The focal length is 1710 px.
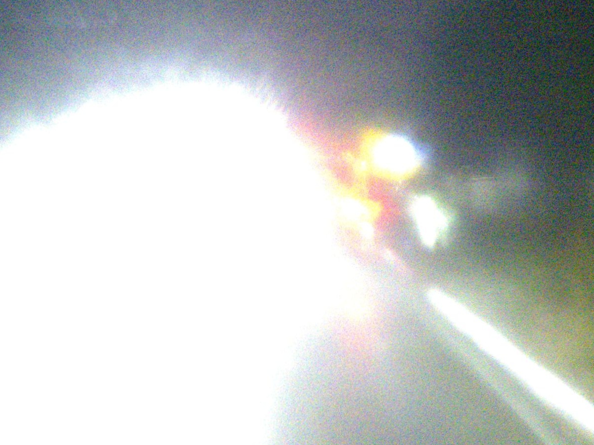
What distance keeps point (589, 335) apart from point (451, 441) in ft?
9.71

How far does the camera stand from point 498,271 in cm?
2045

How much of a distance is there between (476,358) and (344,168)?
521 inches

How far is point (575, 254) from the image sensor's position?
20567mm

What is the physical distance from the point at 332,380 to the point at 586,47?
58.2 ft

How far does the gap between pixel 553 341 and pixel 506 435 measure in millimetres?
1977

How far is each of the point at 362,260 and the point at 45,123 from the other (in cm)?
5272

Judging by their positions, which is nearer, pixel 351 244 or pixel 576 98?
pixel 351 244

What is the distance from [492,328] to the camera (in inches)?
636

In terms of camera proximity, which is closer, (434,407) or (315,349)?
(434,407)

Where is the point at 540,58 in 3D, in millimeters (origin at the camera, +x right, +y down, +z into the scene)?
(4289, -2860, 30071)

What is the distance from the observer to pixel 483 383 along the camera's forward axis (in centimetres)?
1165

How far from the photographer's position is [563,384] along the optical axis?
38.8ft

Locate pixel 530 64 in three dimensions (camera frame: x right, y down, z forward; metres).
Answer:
(4.09, -2.76, 29.99)

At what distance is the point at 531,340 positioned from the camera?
13.2 meters

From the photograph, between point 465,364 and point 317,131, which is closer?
point 465,364

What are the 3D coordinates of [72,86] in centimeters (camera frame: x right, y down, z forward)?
(-1011, -610, 7748)

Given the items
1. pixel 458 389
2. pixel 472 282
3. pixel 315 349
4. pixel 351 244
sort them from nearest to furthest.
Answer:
pixel 458 389, pixel 315 349, pixel 472 282, pixel 351 244

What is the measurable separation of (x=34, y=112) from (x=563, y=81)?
5061 cm

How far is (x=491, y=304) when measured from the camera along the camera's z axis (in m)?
17.2

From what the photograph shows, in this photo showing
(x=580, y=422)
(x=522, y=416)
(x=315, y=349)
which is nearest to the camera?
(x=580, y=422)

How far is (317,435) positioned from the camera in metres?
9.54

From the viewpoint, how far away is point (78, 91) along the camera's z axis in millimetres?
77474
